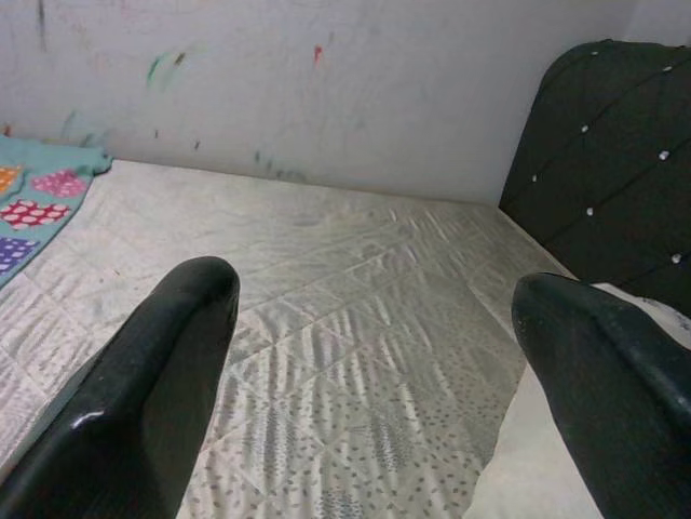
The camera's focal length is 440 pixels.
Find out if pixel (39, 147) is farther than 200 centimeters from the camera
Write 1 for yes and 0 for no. 0
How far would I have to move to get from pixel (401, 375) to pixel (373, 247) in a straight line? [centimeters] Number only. 42.4
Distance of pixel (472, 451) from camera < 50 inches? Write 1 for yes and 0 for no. 1
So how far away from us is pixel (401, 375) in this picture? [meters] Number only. 0.670
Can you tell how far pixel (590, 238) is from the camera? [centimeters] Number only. 105.2
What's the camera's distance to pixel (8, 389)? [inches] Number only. 20.6
